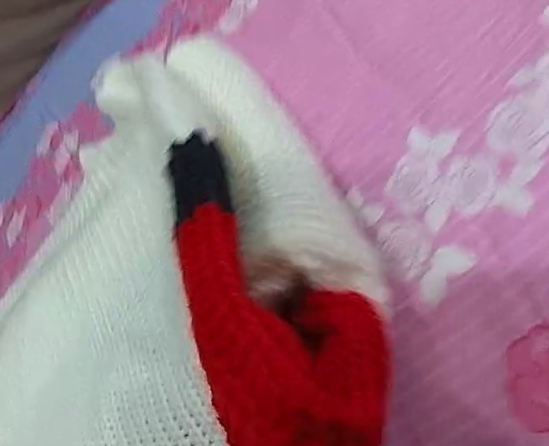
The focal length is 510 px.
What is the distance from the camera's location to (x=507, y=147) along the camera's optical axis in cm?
16.4

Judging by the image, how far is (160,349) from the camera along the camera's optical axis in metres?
0.210

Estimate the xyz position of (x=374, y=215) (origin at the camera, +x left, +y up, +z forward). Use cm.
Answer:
(-3.7, 0.3, 19.0)

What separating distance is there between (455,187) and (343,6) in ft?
0.428

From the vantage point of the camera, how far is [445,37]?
0.200 metres

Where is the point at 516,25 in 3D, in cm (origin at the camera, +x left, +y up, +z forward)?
(-9.3, 8.1, 17.9)

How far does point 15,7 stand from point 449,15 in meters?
0.534

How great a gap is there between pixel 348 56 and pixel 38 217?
28.9 centimetres

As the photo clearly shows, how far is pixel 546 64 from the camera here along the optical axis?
0.165 metres

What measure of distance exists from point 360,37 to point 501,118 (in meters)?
0.090

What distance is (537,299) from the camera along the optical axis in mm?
140

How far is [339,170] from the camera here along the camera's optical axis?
0.685ft

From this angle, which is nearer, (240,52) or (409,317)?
(409,317)

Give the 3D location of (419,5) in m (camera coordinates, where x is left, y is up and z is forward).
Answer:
(-0.064, 0.102, 0.217)

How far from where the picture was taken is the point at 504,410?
0.133m

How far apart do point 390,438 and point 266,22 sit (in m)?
0.235

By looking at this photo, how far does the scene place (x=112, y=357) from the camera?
0.231 m

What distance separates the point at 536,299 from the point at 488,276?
0.018 m

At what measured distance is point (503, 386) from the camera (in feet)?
0.446
